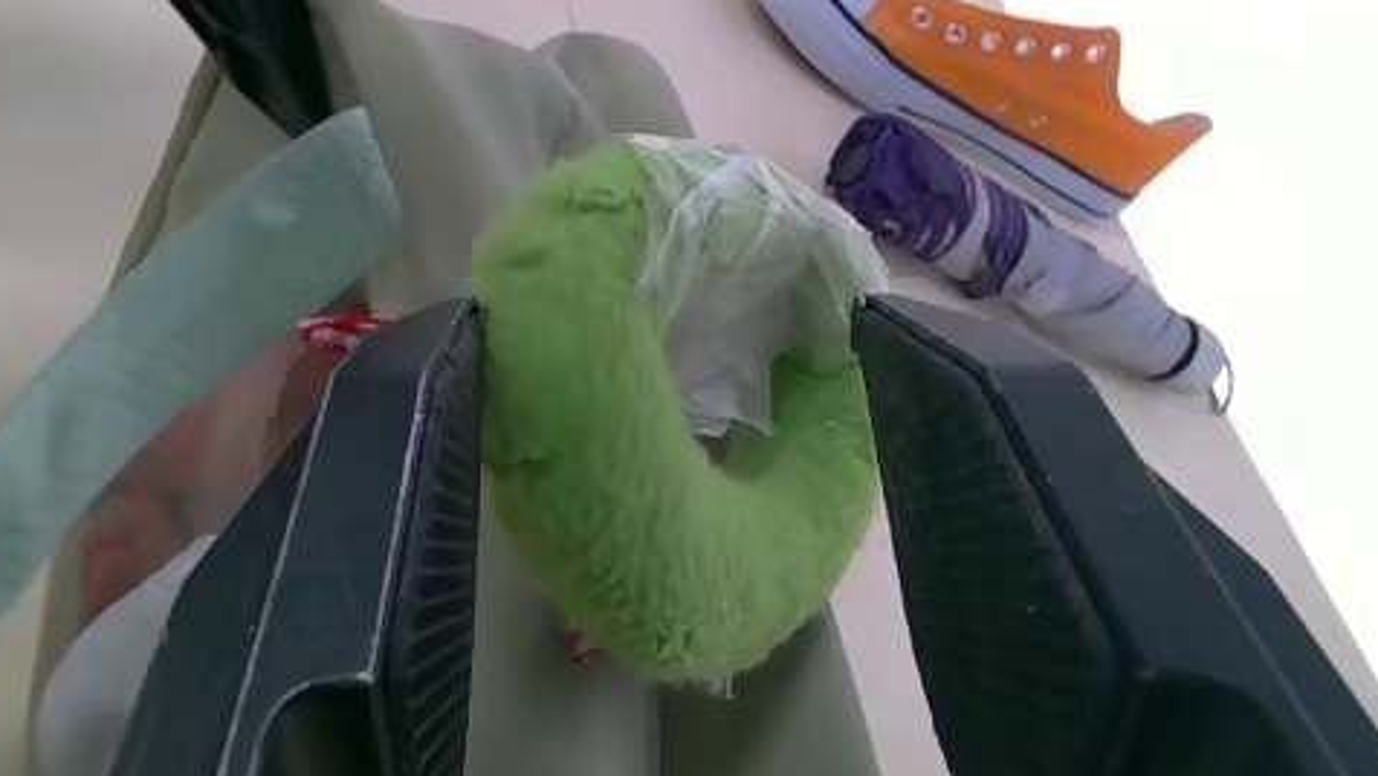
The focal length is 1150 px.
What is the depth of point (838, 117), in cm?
58.9
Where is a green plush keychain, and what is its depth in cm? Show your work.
Location: (690, 551)
Opposite edges: (680, 143), (680, 681)
Span in the image = 681 - 143 = 538 px
Actual span ≈ 5.0 cm
Distance = focal length × actual span / span in the image = 1150 × 5.0 / 538 = 10.7 cm
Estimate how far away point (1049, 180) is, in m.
0.672
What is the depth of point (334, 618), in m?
0.060
